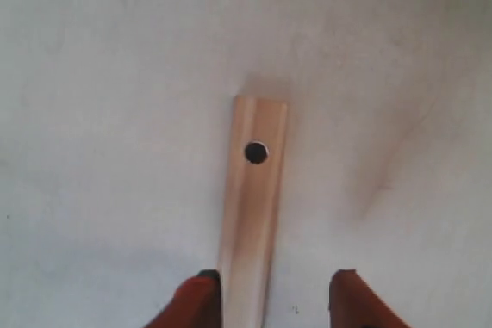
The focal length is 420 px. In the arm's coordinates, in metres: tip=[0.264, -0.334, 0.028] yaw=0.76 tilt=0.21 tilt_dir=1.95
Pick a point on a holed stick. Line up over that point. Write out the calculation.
Holed stick: pixel (254, 207)
Where the gripper would land: (271, 261)
Offset right in the picture ≈ -0.007 m
Offset up in the picture ≈ 0.020 m
Picture right, in the arm's axes = (cos(yaw), sin(yaw)) = (cos(0.76), sin(0.76)) = (0.725, 0.689)
Picture up, in the arm's axes = (-sin(yaw), cos(yaw)) = (-0.689, 0.725)
Move = offset right × picture right + offset up × picture up = -0.007 × (0.725, 0.689) + 0.020 × (-0.689, 0.725) = (-0.019, 0.010) m
Target = tip + move = (0.264, -0.334) + (-0.019, 0.010) = (0.245, -0.324) m
Length of the move = √((-0.019)² + 0.010²) = 0.021 m
Lined up to begin with (within 0.02 m)? 0.021 ≥ 0.02, so no
